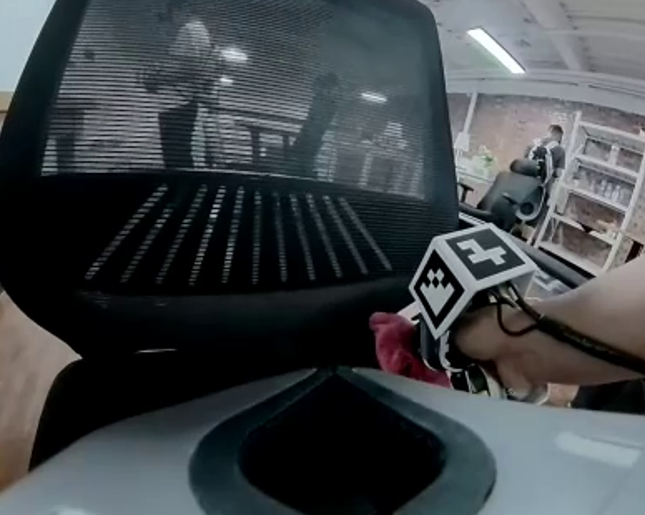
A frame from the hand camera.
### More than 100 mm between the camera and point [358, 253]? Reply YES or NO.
YES.

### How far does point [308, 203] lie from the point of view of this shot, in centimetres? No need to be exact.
25

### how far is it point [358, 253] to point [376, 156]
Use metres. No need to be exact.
0.11

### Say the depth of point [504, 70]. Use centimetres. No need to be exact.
313

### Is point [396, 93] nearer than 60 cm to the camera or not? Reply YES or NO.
YES.

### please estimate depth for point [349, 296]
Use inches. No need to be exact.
12

